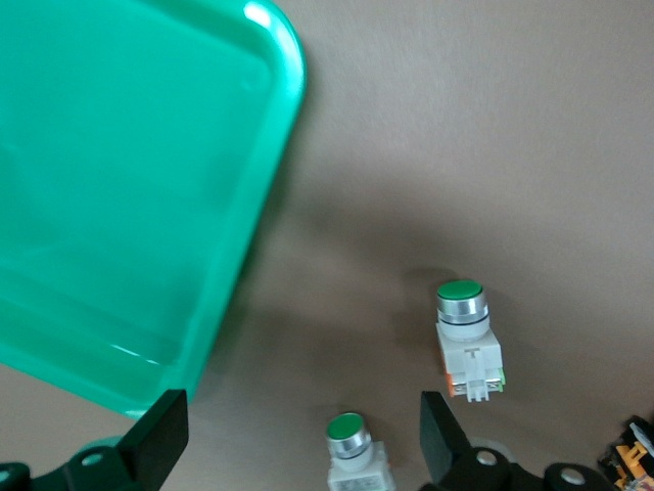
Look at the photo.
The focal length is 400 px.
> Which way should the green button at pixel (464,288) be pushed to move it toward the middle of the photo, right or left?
left
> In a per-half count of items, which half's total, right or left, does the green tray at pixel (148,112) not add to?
right
